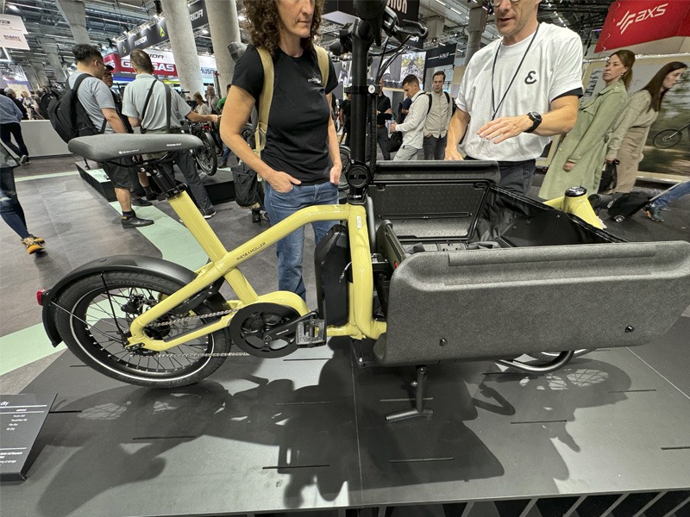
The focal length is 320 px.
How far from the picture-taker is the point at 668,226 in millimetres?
3822

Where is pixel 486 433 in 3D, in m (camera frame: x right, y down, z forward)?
(0.59, 0.73, 1.32)

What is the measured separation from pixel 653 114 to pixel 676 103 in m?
2.94

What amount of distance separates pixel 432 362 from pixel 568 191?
101cm

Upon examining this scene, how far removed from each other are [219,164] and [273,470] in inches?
269

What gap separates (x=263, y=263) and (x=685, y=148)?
7.97 m

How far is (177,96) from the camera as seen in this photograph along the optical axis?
11.2 feet

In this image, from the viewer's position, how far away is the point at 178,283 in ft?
4.25

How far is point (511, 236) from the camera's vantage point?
5.19 ft

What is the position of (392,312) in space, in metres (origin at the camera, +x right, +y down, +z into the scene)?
(0.13, 0.15, 0.85)

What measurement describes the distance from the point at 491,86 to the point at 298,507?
198 centimetres

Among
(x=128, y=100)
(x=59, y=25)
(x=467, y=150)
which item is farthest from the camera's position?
(x=59, y=25)

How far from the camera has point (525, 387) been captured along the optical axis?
59.4 inches

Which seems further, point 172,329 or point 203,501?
point 172,329

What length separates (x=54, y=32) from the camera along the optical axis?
16516mm

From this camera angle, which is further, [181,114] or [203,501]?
[181,114]

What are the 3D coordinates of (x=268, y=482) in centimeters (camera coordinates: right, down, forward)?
(-28, 83, 116)

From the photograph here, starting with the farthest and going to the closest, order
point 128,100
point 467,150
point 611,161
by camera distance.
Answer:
point 611,161 > point 128,100 > point 467,150

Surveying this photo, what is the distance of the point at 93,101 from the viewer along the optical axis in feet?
9.64

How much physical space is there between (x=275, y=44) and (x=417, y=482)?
5.54ft

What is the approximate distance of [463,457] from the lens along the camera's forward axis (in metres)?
1.23

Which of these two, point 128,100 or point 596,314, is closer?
point 596,314

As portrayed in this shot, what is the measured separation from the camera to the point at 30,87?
20.4 metres
